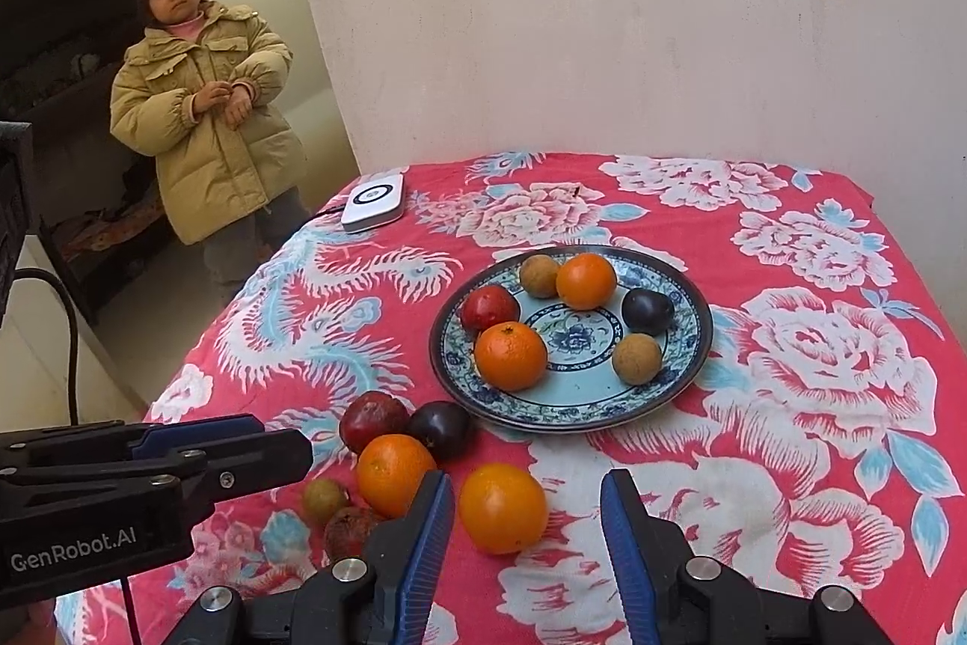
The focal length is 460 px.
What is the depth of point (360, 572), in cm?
7.4
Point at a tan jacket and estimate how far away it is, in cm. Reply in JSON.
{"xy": [219, 173], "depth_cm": 70.1}
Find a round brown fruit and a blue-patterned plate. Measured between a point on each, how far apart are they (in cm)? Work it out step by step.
Round brown fruit: at (639, 355), depth ~ 20.2 cm
Blue-patterned plate: at (580, 392), depth ~ 21.6 cm
Difference across the image ~ 3.0 cm
Depth difference = 21.6 - 20.2 = 1.4 cm
Straight-line distance = sqrt(difference across the image**2 + depth difference**2) = sqrt(3.0**2 + 1.4**2) = 3.3 cm
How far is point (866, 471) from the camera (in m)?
0.16
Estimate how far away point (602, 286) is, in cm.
24.3
